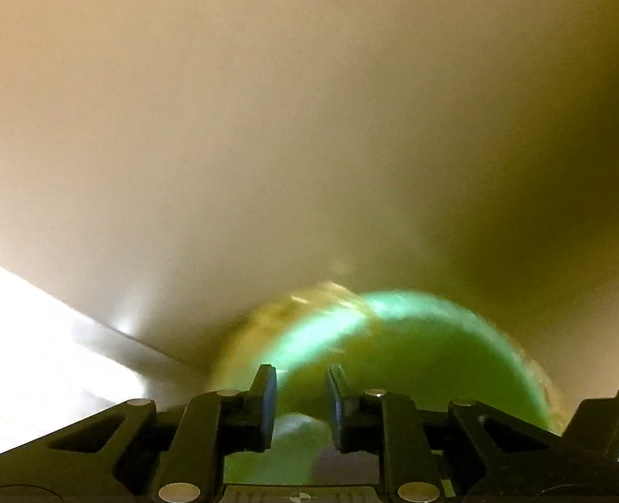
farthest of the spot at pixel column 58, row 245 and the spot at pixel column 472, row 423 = spot at pixel column 58, row 245
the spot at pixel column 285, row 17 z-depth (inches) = 5.0
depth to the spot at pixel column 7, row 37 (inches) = 4.5
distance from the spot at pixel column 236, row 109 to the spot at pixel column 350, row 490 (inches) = 5.1
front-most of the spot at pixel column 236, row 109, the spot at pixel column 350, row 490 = spot at pixel column 350, row 490
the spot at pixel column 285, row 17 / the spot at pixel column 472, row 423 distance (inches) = 5.4
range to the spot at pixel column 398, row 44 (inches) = 5.3
